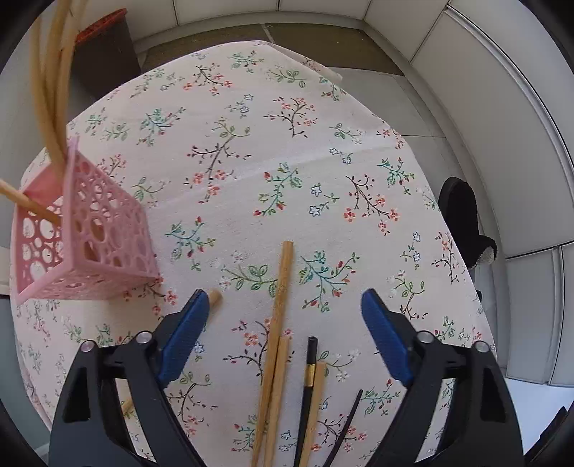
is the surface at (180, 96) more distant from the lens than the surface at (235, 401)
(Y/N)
Y

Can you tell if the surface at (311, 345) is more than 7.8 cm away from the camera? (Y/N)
Y

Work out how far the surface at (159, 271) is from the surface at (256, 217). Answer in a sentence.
Measured point to point, the surface at (159, 271) and the surface at (256, 217) are 8.9 cm apart.

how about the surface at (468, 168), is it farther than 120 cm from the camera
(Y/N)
N

